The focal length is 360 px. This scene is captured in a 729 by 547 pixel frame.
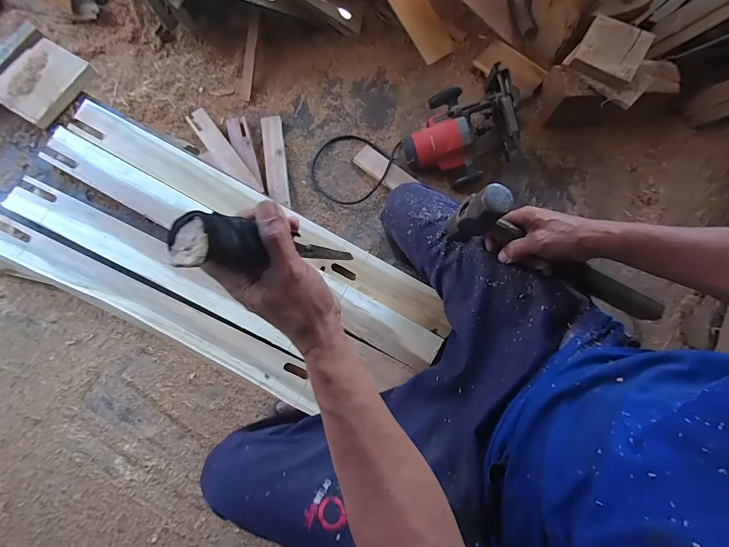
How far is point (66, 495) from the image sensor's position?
3.177ft

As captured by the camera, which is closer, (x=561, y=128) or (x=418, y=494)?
(x=418, y=494)

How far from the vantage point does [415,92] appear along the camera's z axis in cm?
118.8

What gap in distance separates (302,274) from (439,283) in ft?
0.957

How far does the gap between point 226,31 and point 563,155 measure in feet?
3.876

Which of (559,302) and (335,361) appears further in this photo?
(559,302)

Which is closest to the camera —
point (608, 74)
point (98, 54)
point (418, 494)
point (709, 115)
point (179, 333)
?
point (418, 494)

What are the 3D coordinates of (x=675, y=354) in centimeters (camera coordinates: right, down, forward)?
(28.7, 7.5, 32.9)

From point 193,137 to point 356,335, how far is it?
97.9 cm

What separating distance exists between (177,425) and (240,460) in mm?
676

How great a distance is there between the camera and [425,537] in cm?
27.0

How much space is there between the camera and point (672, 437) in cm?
24.0

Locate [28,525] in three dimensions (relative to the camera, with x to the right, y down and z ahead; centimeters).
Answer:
(-90.1, 67.6, 95.6)

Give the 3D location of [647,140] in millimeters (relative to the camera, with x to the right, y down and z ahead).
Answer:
(931, -437, 1172)

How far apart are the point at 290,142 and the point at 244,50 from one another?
0.365m

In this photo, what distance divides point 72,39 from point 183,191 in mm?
1146

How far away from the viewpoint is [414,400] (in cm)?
48.8

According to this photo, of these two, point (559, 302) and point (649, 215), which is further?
point (649, 215)

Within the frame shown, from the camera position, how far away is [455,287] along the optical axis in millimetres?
493

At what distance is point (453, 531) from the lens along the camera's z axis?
297 mm

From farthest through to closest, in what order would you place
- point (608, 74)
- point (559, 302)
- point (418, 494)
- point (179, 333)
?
1. point (608, 74)
2. point (179, 333)
3. point (559, 302)
4. point (418, 494)

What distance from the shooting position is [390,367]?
20.61 inches

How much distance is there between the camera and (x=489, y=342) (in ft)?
1.525
